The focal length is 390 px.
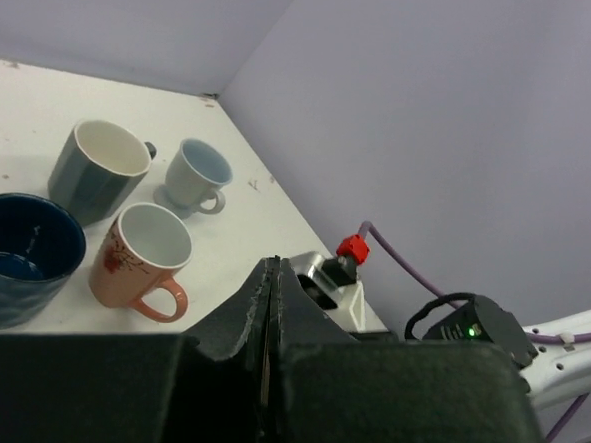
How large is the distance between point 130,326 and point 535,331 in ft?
1.226

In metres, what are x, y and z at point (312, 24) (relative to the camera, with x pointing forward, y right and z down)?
(0.845, 0.037, -0.429)

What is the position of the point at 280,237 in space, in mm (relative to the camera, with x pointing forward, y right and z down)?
(741, -29, 30)

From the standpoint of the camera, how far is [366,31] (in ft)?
2.602

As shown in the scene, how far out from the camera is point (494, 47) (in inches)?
27.19

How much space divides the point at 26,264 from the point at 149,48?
496mm

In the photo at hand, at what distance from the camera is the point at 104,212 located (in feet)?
1.399

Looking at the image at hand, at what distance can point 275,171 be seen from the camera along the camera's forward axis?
0.938 m

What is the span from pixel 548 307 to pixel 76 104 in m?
0.866

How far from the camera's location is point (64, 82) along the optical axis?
59.0 centimetres

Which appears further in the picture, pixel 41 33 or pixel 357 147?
pixel 357 147

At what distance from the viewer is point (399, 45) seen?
2.516 ft

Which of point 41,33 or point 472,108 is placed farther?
point 472,108

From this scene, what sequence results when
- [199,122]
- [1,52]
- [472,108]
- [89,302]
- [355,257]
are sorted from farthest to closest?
[199,122] → [472,108] → [1,52] → [89,302] → [355,257]

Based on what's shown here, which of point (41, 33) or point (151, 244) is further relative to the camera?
point (41, 33)

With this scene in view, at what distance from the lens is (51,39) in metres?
0.583

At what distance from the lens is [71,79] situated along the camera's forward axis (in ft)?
1.990

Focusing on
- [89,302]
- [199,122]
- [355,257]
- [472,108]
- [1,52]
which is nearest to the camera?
[355,257]

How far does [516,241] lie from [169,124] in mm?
677

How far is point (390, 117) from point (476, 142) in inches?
6.78

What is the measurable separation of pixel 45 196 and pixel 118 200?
0.318 ft

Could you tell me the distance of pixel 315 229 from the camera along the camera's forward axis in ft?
2.966

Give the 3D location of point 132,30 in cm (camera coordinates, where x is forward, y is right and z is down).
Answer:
(65.8, -27.8, -32.6)
